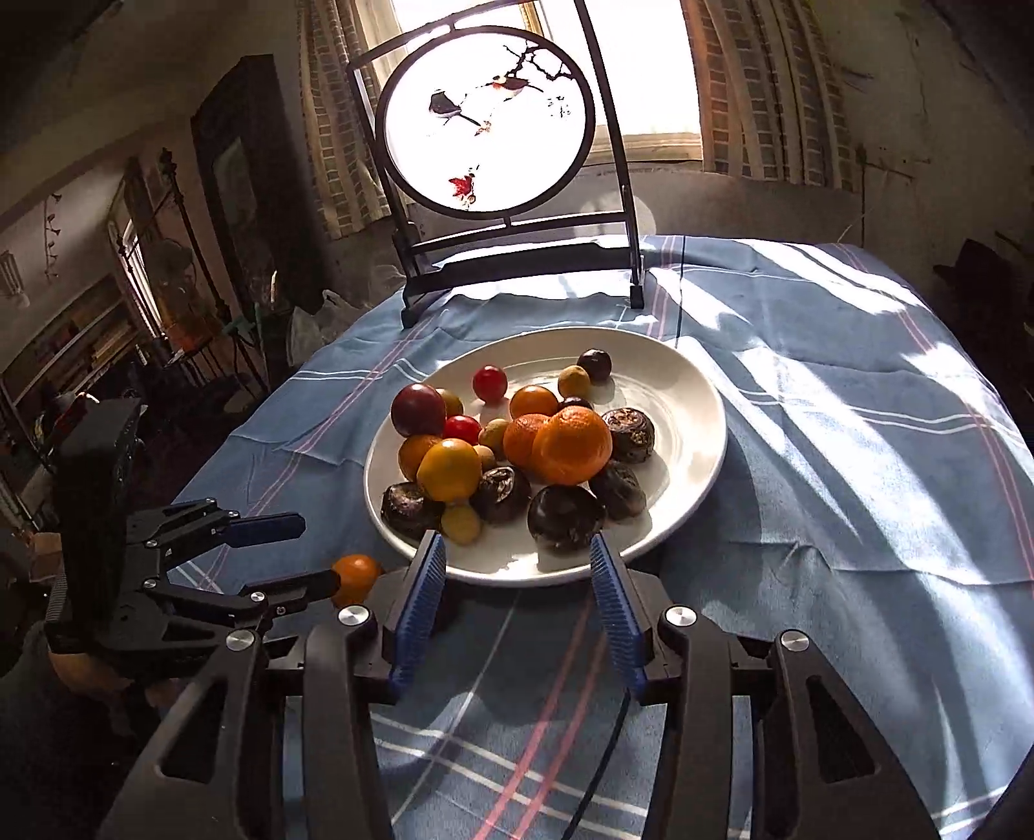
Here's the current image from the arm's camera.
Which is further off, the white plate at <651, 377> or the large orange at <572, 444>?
white plate

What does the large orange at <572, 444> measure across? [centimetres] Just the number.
4.6

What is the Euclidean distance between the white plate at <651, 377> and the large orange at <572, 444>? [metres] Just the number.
0.144

